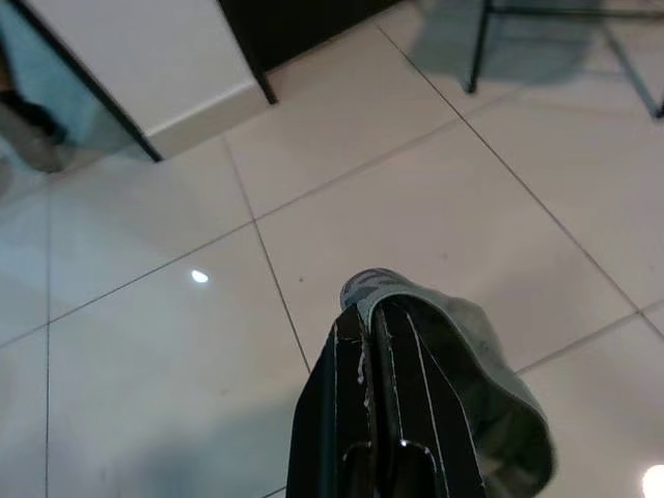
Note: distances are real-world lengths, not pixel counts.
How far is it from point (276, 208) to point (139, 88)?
41.7 centimetres

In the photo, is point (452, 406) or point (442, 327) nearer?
point (452, 406)

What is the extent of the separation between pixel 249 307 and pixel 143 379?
0.821ft

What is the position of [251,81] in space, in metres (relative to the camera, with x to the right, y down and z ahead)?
(-0.208, -0.415, 1.040)

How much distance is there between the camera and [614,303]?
0.685 m

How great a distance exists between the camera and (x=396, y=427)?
6.7 centimetres

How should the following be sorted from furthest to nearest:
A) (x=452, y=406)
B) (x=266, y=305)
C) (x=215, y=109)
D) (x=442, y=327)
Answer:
(x=215, y=109) → (x=266, y=305) → (x=442, y=327) → (x=452, y=406)

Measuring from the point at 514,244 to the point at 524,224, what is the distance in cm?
4.6

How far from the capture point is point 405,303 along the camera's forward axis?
105 millimetres

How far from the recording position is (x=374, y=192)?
35.23 inches

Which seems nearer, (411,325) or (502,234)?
(411,325)

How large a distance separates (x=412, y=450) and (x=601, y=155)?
930 millimetres

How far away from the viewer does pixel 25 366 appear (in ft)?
2.954

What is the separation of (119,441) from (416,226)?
0.702 meters

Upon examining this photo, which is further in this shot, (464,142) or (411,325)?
(464,142)

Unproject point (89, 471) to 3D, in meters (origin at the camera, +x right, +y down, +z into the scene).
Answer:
(-0.462, 0.416, 0.789)

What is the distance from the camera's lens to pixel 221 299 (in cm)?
86.8

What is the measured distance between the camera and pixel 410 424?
0.068 m

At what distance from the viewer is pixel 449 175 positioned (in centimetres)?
87.0

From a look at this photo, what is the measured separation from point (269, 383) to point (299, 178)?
1.472ft

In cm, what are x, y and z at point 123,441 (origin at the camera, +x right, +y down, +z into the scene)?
(-40.2, 36.4, 79.7)

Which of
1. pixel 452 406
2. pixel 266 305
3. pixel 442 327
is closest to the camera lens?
pixel 452 406

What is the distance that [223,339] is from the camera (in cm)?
82.9
